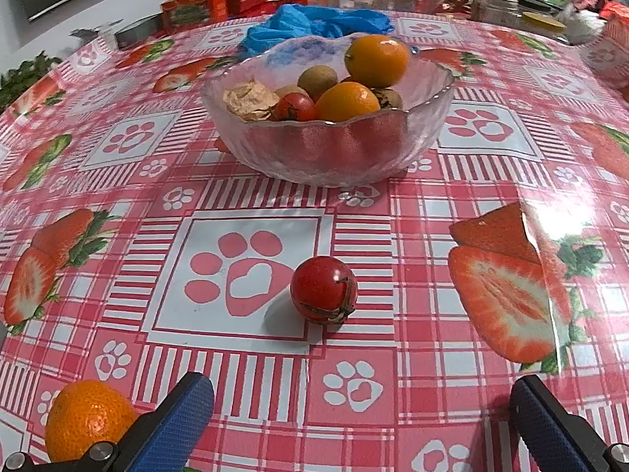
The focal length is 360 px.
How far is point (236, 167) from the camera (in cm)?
18.6
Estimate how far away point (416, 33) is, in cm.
34.6
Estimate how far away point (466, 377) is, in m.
0.117
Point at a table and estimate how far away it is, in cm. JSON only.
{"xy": [616, 181], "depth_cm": 18.8}
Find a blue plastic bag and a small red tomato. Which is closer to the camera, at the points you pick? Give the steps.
Blue plastic bag: at (317, 25), depth ≈ 30.5 cm
Small red tomato: at (324, 288), depth ≈ 11.6 cm
Comparison: 11.6 < 30.5
Answer: small red tomato
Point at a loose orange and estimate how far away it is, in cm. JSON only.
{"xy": [87, 419], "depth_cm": 7.6}
